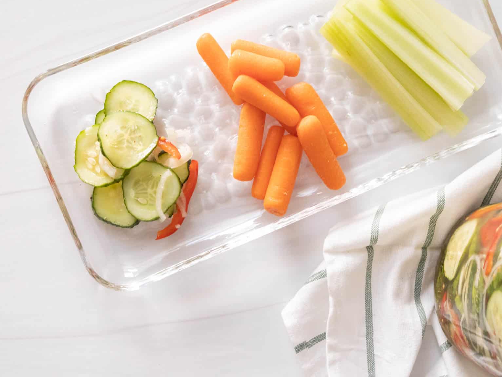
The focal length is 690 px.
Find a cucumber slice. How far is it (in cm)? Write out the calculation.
Location: (127, 138)
Endpoints: (100, 124), (151, 151)
Span in the image = √((151 − 100)² + (151 − 124)²) = 58 px
Physical span ≈ 3.7 cm
Distance from the camera = focal length × physical span / span in the image = 690 × 3.7 / 58 = 44.0 cm
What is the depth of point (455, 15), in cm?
47.7
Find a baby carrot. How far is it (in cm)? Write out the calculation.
Location: (283, 175)
Endpoints: (273, 214), (293, 135)
Span in the image = √((293 − 273)² + (214 − 135)²) = 81 px
Physical span ≈ 5.4 cm
Distance from the camera = focal length × physical span / span in the image = 690 × 5.4 / 81 = 46.0 cm
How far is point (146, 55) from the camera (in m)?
0.49
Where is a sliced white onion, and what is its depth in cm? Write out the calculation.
Location: (160, 195)
Endpoints: (160, 221), (164, 171)
Span in the image = √((164 − 160)² + (221 − 171)²) = 50 px
Physical span ≈ 3.3 cm
Distance from the camera = focal length × physical span / span in the image = 690 × 3.3 / 50 = 45.5 cm
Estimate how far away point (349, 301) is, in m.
0.45
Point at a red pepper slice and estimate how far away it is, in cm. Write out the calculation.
Location: (188, 196)
Endpoints: (163, 238), (198, 164)
Span in the image = √((198 − 163)² + (238 − 164)²) = 82 px
Physical span ≈ 5.6 cm
Distance from the camera = focal length × physical span / span in the image = 690 × 5.6 / 82 = 47.1 cm
